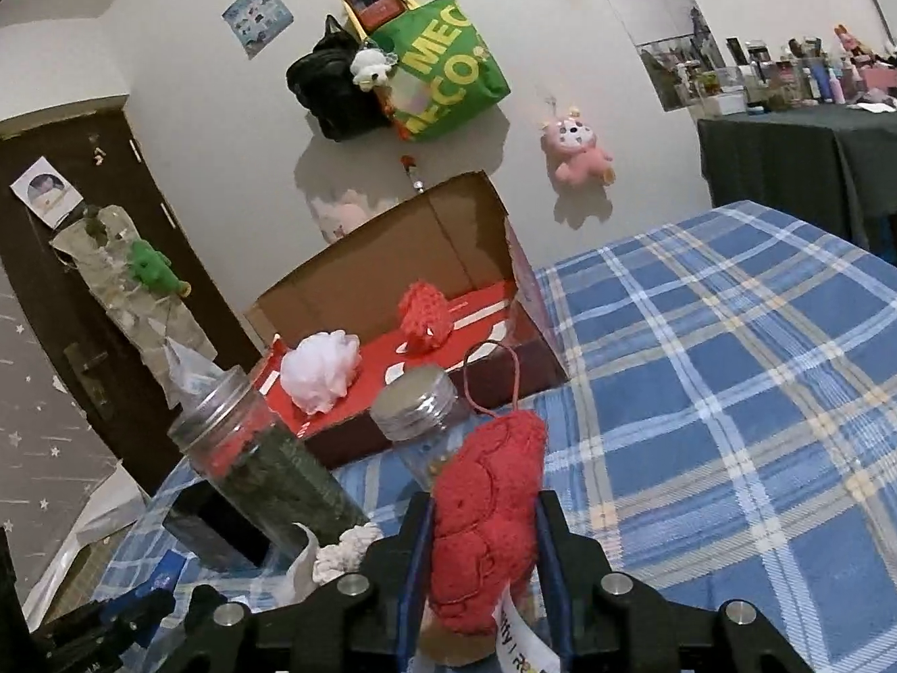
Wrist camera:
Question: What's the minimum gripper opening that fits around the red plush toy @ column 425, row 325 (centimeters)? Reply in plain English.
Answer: The breadth of the red plush toy @ column 425, row 325 is about 5.3 cm.

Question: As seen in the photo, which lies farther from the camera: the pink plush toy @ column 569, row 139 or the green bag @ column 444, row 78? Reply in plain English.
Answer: Measured from the camera, the farther of the pink plush toy @ column 569, row 139 and the green bag @ column 444, row 78 is the pink plush toy.

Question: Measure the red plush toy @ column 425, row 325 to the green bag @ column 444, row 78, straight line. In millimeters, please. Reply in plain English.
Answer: The Euclidean distance from the red plush toy @ column 425, row 325 to the green bag @ column 444, row 78 measures 868 mm.

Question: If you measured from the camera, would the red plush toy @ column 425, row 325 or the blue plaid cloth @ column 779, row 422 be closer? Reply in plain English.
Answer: Between the red plush toy @ column 425, row 325 and the blue plaid cloth @ column 779, row 422, the lens is nearest to the blue plaid cloth.

